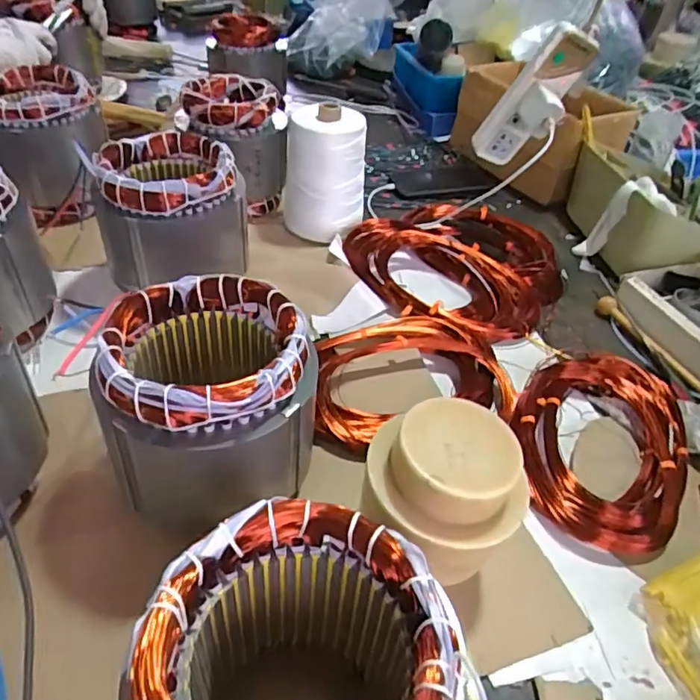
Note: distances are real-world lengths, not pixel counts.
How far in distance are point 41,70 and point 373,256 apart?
0.521 meters

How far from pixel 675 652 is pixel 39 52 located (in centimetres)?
118.9

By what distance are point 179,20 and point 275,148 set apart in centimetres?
114.8

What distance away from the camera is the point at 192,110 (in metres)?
0.754

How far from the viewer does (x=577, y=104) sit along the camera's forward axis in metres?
0.866

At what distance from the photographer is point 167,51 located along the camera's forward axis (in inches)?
55.41

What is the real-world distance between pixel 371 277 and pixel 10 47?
74.1 centimetres

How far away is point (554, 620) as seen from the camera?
0.420 meters

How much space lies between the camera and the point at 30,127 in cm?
69.9

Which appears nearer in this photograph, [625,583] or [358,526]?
[358,526]

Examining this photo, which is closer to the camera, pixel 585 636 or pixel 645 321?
pixel 585 636

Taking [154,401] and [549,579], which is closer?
[154,401]

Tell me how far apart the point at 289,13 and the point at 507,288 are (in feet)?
5.359

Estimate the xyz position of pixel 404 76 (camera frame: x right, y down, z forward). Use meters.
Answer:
(0.125, -0.633, 1.289)

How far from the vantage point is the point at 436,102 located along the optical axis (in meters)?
1.164

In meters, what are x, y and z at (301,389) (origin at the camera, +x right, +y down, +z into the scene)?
(-0.034, 0.027, 0.390)

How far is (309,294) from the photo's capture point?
68.2cm

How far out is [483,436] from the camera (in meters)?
0.379

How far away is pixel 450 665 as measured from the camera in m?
0.232

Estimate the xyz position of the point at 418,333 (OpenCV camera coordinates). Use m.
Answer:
(0.075, -0.018, 0.613)

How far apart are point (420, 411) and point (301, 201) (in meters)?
0.471

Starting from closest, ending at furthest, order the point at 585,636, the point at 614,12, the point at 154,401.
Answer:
the point at 154,401, the point at 585,636, the point at 614,12

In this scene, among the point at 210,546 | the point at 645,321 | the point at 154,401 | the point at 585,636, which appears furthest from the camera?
the point at 645,321
